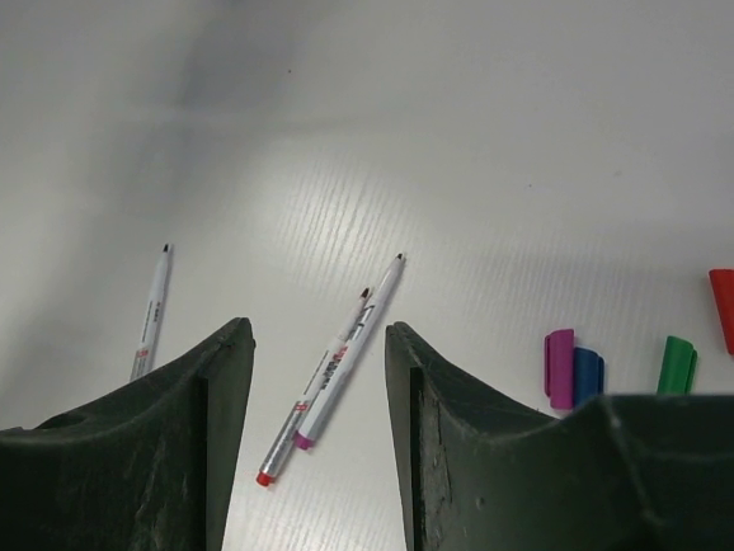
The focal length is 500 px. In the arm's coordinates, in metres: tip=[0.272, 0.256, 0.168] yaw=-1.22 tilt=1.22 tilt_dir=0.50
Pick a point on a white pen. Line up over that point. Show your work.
White pen: pixel (309, 432)
Going straight down, the gripper lands at: (431, 378)
Gap right in the picture ≈ -0.072 m
Gap up in the picture ≈ -0.030 m
Picture right, in the arm's axes = (cos(yaw), sin(yaw)) = (cos(-1.22), sin(-1.22)) = (0.344, -0.939)
Picture up, in the arm's axes = (-sin(yaw), cos(yaw)) = (0.939, 0.344)
Move = gap right × picture right + gap up × picture up = -0.072 × (0.344, -0.939) + (-0.030) × (0.939, 0.344) = (-0.053, 0.057) m
New position = tip + move = (0.272, 0.256) + (-0.053, 0.057) = (0.219, 0.313) m
Length of the move = √((-0.053)² + 0.057²) = 0.078 m
Already lined up (within 0.02 m)? 0.078 ≥ 0.02, so no
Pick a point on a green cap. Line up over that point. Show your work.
Green cap: pixel (678, 366)
Going straight down, the gripper lands at: (431, 378)
Gap right in the picture ≈ 0.122 m
Gap up in the picture ≈ 0.001 m
Picture right, in the arm's axes = (cos(yaw), sin(yaw)) = (cos(-1.22), sin(-1.22)) = (0.344, -0.939)
Picture up, in the arm's axes = (-sin(yaw), cos(yaw)) = (0.939, 0.344)
Move = gap right × picture right + gap up × picture up = 0.122 × (0.344, -0.939) + 0.001 × (0.939, 0.344) = (0.043, -0.114) m
New position = tip + move = (0.272, 0.256) + (0.043, -0.114) = (0.315, 0.142) m
Length of the move = √(0.043² + (-0.114)²) = 0.122 m
Already lined up (within 0.02 m)? 0.122 ≥ 0.02, so no
